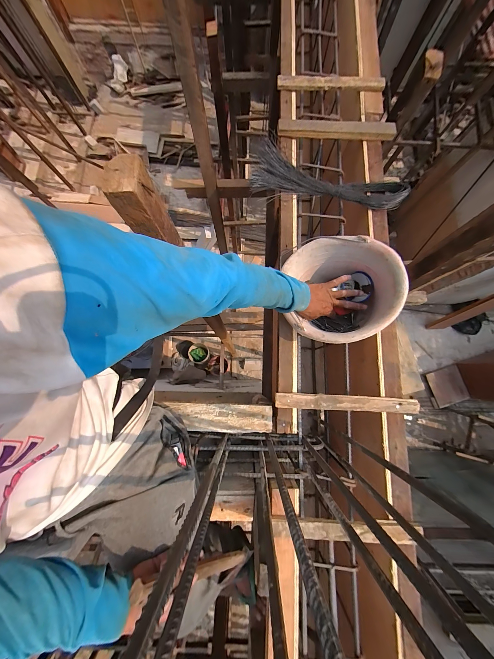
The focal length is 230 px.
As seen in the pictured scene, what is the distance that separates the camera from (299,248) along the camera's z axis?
1.861 ft

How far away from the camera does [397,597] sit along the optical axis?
0.247 meters

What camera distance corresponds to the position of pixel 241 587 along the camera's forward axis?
0.739m

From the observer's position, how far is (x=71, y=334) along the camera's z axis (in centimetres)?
19.8

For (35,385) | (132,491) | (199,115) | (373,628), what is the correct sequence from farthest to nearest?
(199,115) → (373,628) → (132,491) → (35,385)

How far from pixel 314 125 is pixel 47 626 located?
3.755ft

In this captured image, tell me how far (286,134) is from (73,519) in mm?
1028

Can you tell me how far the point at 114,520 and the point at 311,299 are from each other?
568 mm

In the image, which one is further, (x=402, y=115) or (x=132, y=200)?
(x=402, y=115)

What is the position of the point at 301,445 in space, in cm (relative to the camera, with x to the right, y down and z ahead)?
(13.4, 28.7, 57.4)

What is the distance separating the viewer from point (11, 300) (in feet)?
0.468

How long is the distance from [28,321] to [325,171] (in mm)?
987

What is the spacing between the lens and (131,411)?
0.437 meters

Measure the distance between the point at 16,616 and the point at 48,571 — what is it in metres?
0.047

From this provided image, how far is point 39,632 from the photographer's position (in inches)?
11.42

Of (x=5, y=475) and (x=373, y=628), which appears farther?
(x=373, y=628)

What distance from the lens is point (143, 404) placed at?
462 millimetres

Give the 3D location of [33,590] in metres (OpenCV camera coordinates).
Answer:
(-0.279, 0.343, 0.303)

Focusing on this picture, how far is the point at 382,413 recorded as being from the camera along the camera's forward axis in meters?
0.547

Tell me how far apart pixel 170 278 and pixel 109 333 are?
0.089m

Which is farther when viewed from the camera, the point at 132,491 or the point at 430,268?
the point at 430,268

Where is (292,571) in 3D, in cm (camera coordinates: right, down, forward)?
(9.8, 51.7, 49.4)

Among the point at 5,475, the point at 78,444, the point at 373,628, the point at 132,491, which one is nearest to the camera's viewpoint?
the point at 5,475
